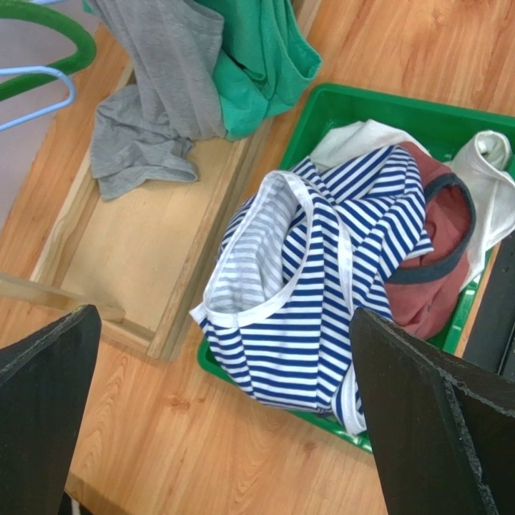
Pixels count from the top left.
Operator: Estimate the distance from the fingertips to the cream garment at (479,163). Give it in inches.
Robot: roughly 16.4 inches
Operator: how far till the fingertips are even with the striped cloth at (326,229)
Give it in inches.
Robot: 7.6 inches along the approach axis.
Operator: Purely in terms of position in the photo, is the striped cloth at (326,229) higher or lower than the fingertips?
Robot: In the photo, the striped cloth at (326,229) appears higher than the fingertips.
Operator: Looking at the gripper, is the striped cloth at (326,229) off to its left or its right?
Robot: The striped cloth at (326,229)? right.
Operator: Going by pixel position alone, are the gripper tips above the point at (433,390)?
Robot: Yes.
